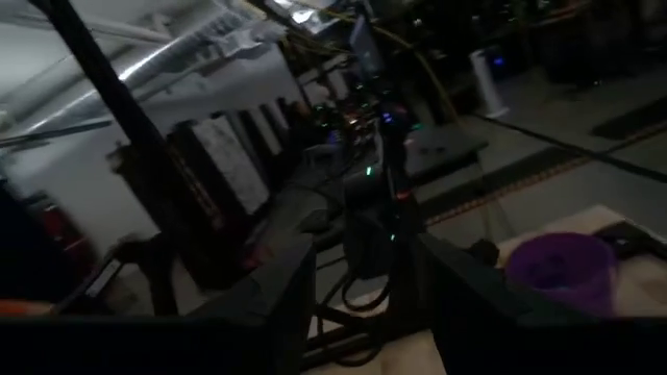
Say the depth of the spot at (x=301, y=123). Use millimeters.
5328 mm
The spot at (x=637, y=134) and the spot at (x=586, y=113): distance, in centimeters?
88.4 cm
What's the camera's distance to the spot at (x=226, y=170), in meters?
4.669 m
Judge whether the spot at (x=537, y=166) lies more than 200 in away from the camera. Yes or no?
no
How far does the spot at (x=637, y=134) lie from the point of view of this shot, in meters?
2.587 m
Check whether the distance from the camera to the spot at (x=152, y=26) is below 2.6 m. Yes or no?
no
